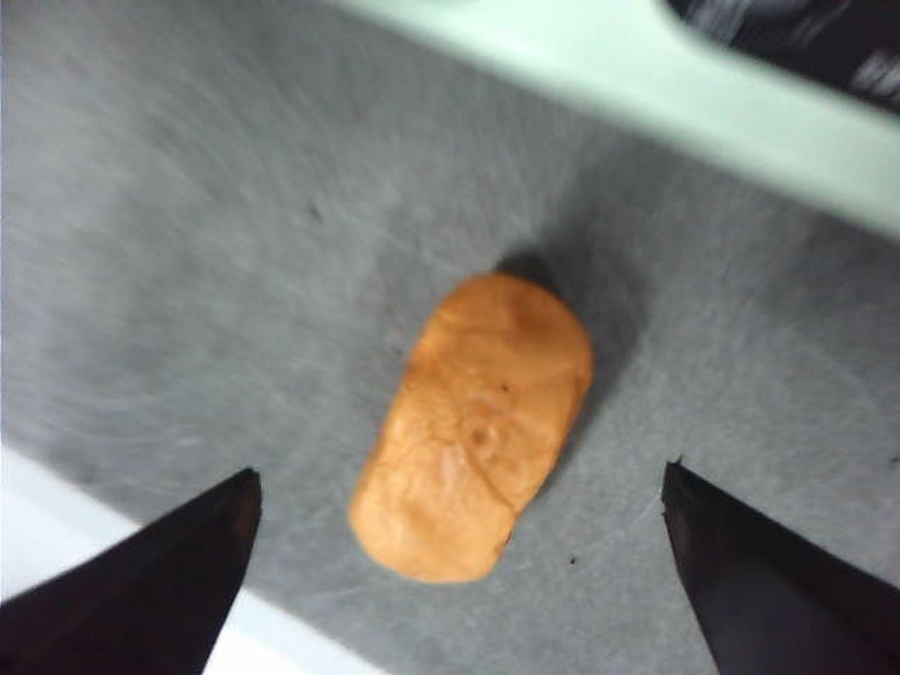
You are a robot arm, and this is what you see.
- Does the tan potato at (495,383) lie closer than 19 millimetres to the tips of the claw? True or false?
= false
